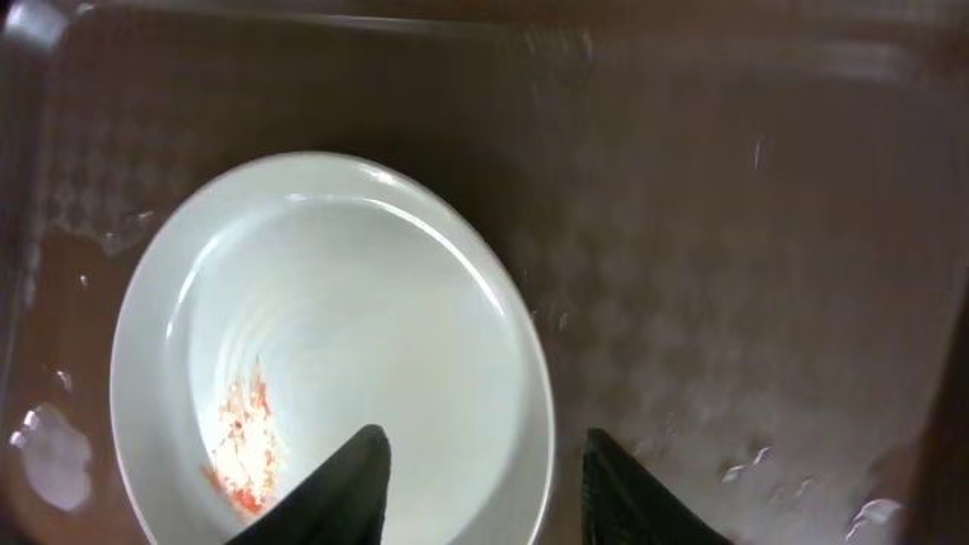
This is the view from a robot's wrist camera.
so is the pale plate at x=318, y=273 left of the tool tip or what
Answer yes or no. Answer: yes
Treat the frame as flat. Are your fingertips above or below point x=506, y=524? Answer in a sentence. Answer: The fingertips appear above point x=506, y=524 in the frame.
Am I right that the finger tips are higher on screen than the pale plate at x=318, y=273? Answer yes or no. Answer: No.
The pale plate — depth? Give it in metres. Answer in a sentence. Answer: The pale plate has a depth from the camera of 0.200m.
